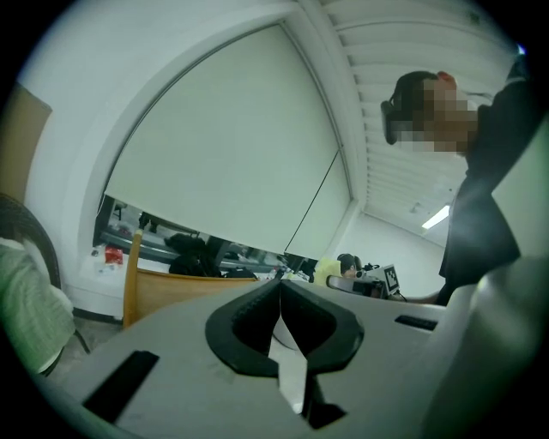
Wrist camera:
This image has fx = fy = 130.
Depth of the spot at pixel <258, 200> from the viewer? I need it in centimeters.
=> 106.1cm
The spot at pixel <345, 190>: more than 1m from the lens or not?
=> yes
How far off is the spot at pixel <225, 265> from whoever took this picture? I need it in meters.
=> 1.168m
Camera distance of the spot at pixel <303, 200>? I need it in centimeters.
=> 147.9cm
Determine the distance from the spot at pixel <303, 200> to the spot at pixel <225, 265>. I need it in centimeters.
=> 109.3cm
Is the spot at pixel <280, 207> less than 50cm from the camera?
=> no
